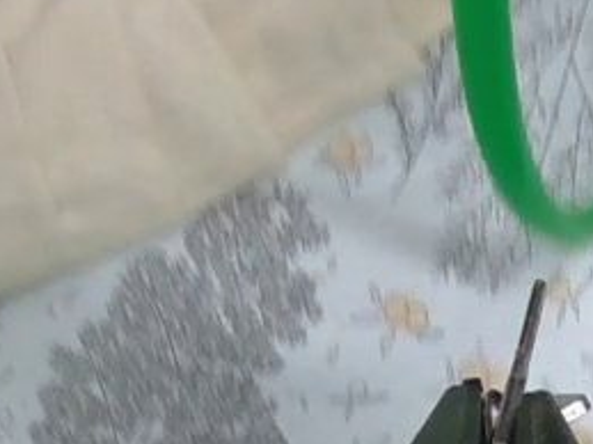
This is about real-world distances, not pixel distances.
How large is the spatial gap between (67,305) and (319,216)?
95 millimetres

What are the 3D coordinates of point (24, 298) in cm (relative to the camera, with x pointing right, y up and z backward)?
(-9.4, -2.8, -37.9)

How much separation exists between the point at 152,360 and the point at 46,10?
0.405 feet

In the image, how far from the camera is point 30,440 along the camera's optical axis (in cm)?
37.2

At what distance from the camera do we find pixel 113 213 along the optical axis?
0.34 metres

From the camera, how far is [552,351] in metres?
0.34

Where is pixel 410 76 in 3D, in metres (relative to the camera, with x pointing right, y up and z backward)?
(0.042, 0.052, -0.354)

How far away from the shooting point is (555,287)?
1.122ft

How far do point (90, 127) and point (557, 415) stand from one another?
22.8cm

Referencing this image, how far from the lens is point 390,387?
34.9cm

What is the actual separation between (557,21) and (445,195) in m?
0.08

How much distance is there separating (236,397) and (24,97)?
0.12 m

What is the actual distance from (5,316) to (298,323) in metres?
0.10

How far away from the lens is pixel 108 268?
37.4 cm

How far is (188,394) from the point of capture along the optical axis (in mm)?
363

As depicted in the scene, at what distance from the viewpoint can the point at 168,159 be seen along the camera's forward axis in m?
0.33

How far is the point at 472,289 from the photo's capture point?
0.35 m

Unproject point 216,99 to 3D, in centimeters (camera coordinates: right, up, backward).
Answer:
(-2.3, 3.8, -32.4)
